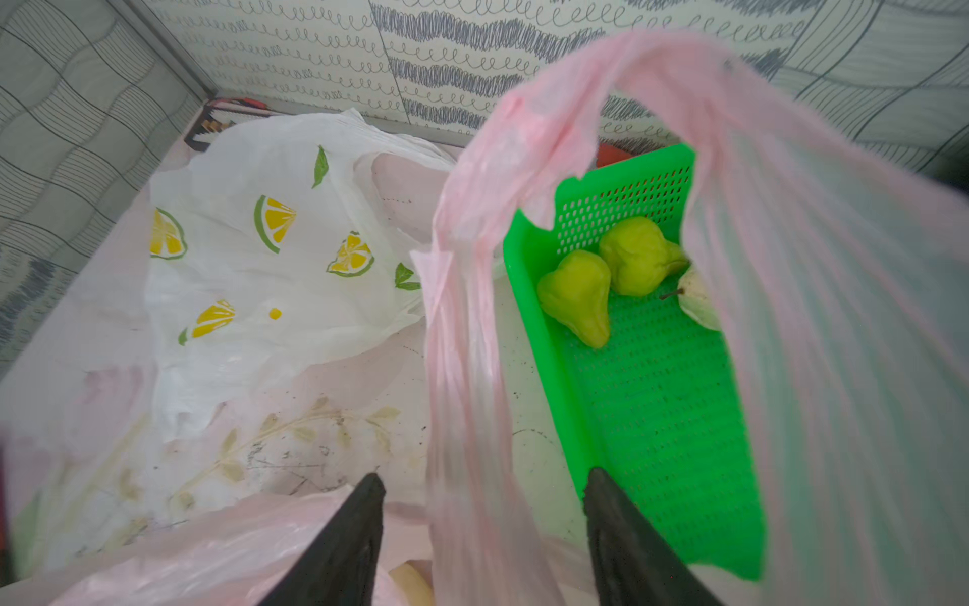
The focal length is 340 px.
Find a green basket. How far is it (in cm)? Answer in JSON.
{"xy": [644, 402], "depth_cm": 33.0}
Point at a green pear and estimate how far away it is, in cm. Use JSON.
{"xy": [573, 289], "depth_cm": 31.5}
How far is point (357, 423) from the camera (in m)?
0.353
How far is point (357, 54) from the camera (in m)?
0.438
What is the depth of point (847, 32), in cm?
27.1
